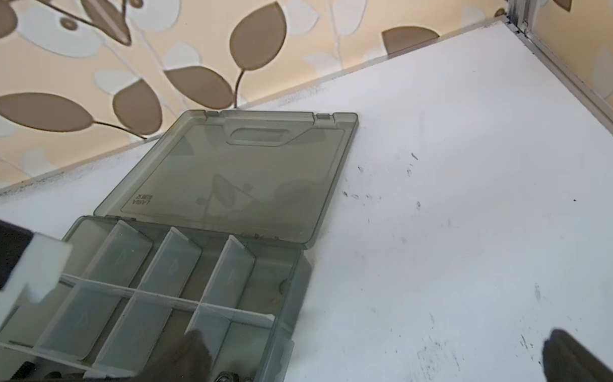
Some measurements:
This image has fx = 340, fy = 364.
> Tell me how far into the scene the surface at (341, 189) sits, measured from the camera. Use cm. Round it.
43 cm.
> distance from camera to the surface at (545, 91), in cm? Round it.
39 cm.
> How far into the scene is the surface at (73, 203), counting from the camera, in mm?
584 mm.
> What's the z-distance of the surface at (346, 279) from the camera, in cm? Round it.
36 cm.
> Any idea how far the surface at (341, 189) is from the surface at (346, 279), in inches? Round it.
4 in.
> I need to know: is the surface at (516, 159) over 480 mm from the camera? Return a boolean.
False
